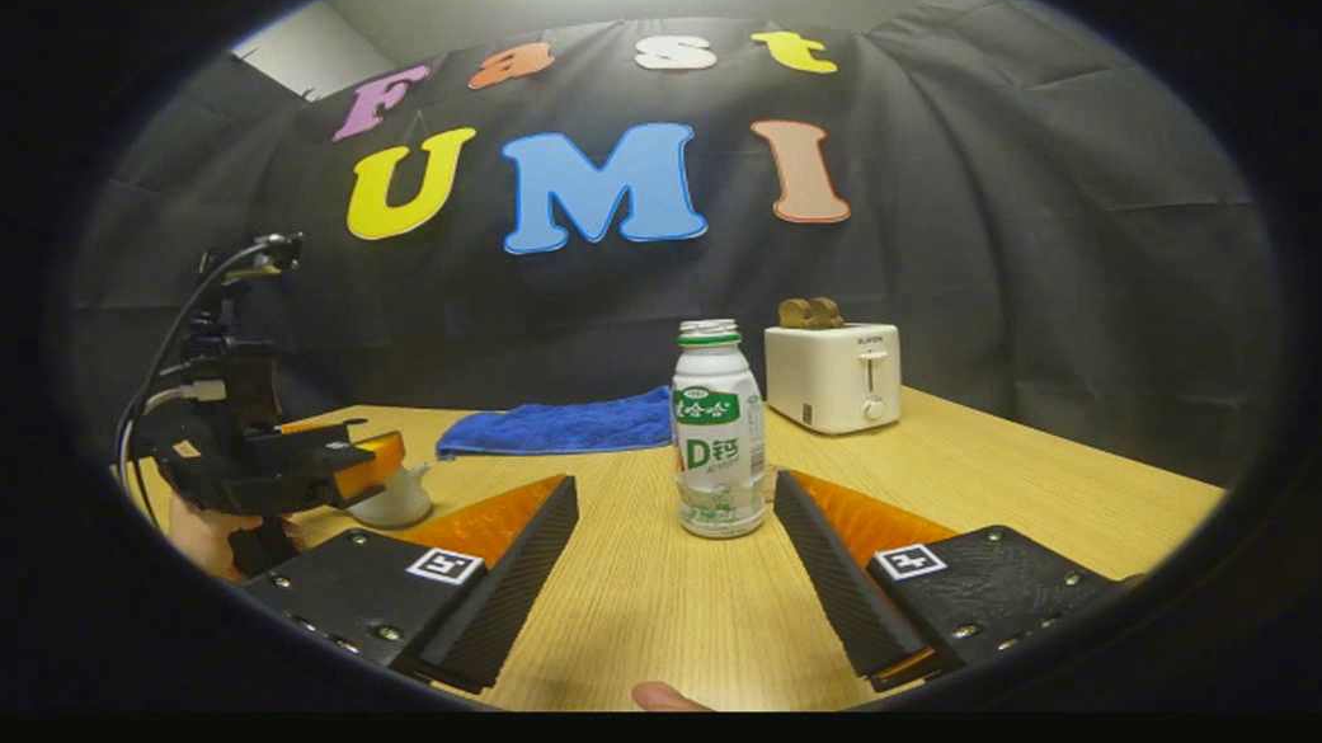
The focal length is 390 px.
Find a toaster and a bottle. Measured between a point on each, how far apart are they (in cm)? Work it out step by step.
Toaster: at (836, 363), depth ~ 41.1 cm
Bottle: at (718, 421), depth ~ 22.4 cm
Offset across the image ~ 18.1 cm
Depth offset = 41.1 - 22.4 = 18.7 cm
Straight-line distance = sqrt(offset across the image**2 + depth offset**2) = sqrt(18.1**2 + 18.7**2) = 26.0 cm
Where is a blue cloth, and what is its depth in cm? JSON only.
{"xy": [616, 423], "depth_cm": 47.2}
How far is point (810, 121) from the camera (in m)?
0.560
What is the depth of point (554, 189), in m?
0.592
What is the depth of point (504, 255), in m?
0.614
